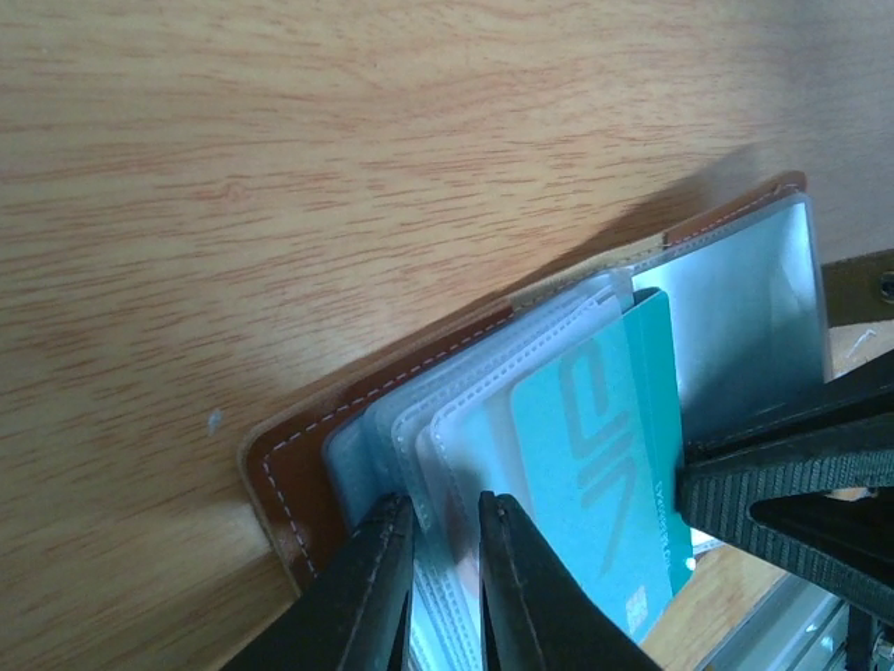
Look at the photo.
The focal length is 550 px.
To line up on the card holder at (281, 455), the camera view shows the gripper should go up.
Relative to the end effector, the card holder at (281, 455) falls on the left.
